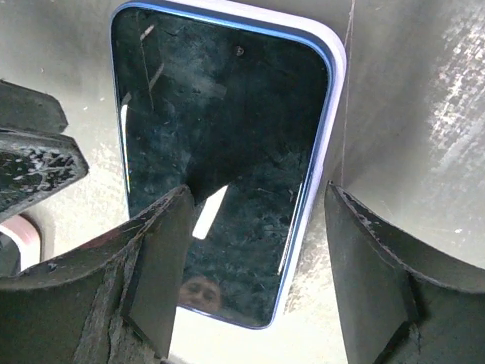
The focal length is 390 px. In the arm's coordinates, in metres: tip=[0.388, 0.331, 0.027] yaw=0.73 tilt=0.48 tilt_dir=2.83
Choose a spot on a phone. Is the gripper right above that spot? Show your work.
Phone: pixel (219, 146)
Spot straight below the gripper: (258, 192)
Gap right in the image ~ -0.012 m
Gap up in the image ~ 0.021 m
Image right, in the arm's axes = (cos(yaw), sin(yaw)) = (cos(0.73), sin(0.73)) = (0.745, 0.667)
Image up, in the arm's axes = (-sin(yaw), cos(yaw)) = (-0.667, 0.745)
Move = gap right * image right + gap up * image up = -0.012 * (0.745, 0.667) + 0.021 * (-0.667, 0.745) = (-0.023, 0.008) m
Target = tip + move = (0.388, 0.331) + (-0.023, 0.008) = (0.365, 0.339) m
Length of the move = sqrt((-0.023)**2 + 0.008**2) = 0.024 m
Lined up (within 0.02 m)? 0.024 >= 0.02, so no
